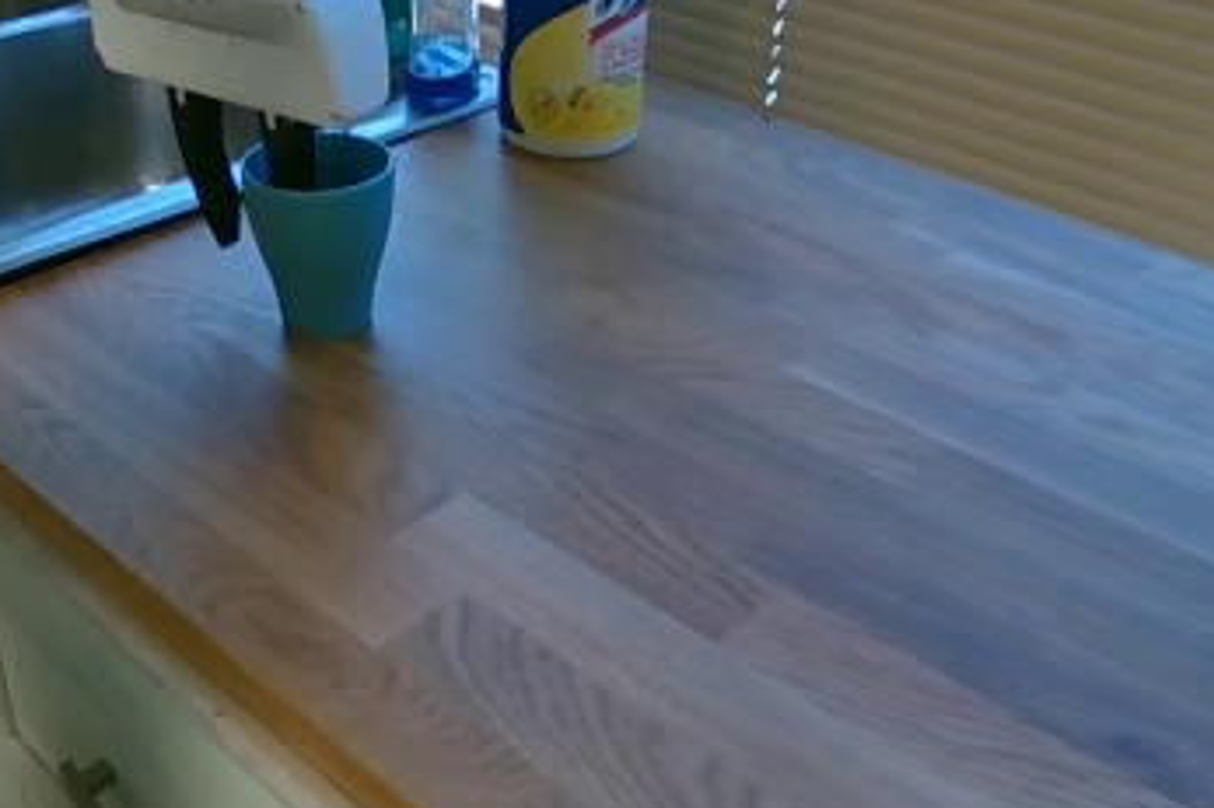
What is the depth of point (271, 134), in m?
0.731
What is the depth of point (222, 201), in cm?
80.1
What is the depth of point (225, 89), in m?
0.730
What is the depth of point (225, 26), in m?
0.710
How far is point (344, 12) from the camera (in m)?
0.663
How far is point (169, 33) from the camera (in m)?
0.741
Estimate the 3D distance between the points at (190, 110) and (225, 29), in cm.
7.3
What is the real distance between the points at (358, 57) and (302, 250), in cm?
13.7
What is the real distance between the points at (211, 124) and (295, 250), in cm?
8.7
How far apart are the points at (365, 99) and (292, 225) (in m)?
0.102
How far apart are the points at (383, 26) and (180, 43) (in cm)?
12.5
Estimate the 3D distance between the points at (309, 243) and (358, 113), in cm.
11.1
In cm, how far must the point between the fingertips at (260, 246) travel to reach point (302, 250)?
3.6
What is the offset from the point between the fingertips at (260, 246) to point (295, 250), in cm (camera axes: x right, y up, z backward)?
2.4, -0.4, 2.9
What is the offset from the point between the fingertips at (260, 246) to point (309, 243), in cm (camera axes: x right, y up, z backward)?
3.1, 0.0, 2.2
